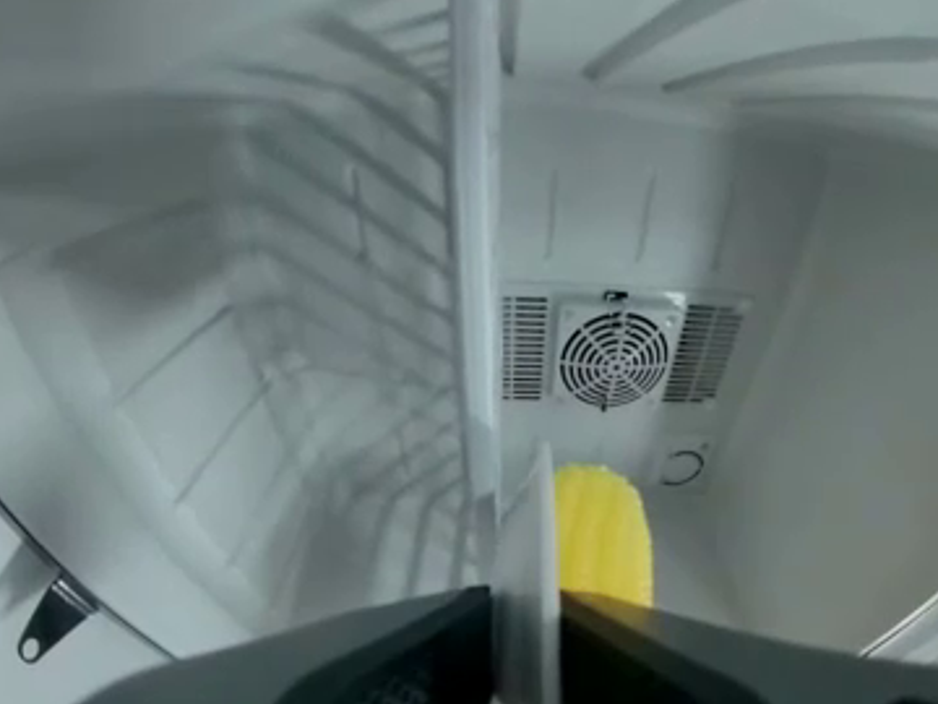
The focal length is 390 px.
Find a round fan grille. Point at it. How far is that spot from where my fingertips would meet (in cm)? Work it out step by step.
Where the fingertips would meet: at (554, 580), depth ~ 11.0 cm
Round fan grille: at (613, 358), depth ~ 27.2 cm
Ahead = object depth - fingertip depth = 27.2 - 11.0 = 16.2 cm
Right of the fingertips ~ 5.3 cm
Down from the fingertips ~ -8.3 cm
Distance = sqrt(ahead**2 + right**2 + down**2) = sqrt(16.2**2 + 5.3**2 + (-8.3)**2) = 19.0 cm
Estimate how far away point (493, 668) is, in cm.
10.1
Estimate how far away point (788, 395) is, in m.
0.267
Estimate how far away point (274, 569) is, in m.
0.249
